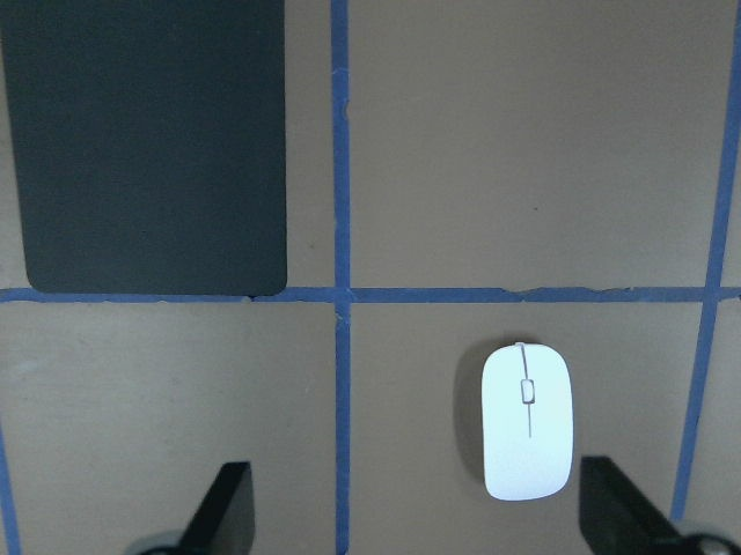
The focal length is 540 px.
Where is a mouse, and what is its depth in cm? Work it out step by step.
Pixel: (526, 382)
Edges: (527, 343), (527, 500)
Size in pixels = 500 - 343 = 157 px
True size ≈ 10.7 cm
Depth = focal length × true size / size in pixels = 540 × 10.7 / 157 = 36.8 cm
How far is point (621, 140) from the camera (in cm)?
32.7
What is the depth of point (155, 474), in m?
0.38
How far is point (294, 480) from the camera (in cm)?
37.7
